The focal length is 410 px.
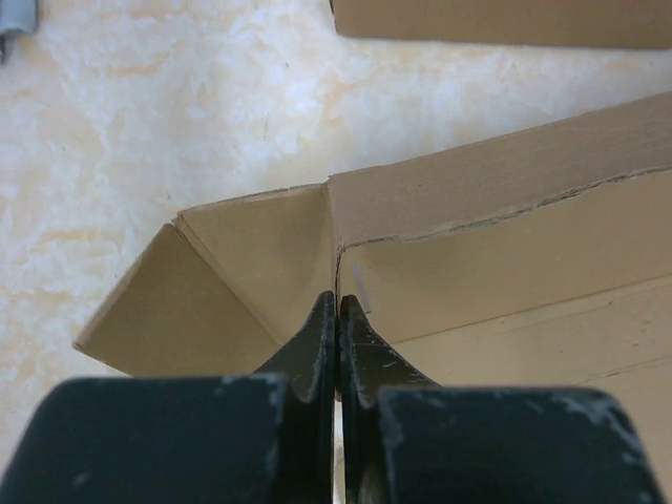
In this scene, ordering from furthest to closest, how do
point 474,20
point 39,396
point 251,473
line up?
point 39,396, point 474,20, point 251,473

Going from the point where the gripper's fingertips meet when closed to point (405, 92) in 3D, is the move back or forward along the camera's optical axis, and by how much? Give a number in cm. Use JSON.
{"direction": "forward", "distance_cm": 17.2}

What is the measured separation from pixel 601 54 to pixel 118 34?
1.290ft

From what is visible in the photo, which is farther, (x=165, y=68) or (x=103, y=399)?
(x=165, y=68)

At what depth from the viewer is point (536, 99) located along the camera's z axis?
0.312 metres

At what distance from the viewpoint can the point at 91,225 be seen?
336 millimetres

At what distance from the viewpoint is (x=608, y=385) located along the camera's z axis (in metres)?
0.284

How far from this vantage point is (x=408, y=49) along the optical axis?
12.73 inches

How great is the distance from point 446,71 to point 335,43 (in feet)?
0.302

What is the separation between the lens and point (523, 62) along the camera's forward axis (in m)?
0.315

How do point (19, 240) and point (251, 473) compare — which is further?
point (19, 240)

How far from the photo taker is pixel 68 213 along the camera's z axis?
0.339 meters

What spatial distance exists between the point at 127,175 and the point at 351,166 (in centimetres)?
18.5

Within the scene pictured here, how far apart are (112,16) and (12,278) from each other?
0.784 feet

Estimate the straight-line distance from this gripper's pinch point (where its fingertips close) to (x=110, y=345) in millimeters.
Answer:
91

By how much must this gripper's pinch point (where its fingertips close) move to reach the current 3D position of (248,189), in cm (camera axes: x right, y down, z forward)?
(-7.5, -6.9, 17.7)

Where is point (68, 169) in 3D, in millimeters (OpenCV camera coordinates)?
(-230, -70, 342)

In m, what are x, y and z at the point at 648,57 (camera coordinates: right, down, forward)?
(0.232, -0.148, 0.307)

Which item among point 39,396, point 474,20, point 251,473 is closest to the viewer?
point 251,473

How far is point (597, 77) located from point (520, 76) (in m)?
0.058

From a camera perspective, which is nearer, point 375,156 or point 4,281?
point 375,156

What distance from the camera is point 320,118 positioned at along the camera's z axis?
12.82 inches

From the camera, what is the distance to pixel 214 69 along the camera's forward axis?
337 mm

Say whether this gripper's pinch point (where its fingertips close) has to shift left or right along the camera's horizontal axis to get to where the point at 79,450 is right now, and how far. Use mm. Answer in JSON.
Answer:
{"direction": "left", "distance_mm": 21}

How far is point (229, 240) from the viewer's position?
21.5cm

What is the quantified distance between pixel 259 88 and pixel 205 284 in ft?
0.627

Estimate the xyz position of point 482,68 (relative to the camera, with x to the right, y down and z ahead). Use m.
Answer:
(0.110, -0.143, 0.317)
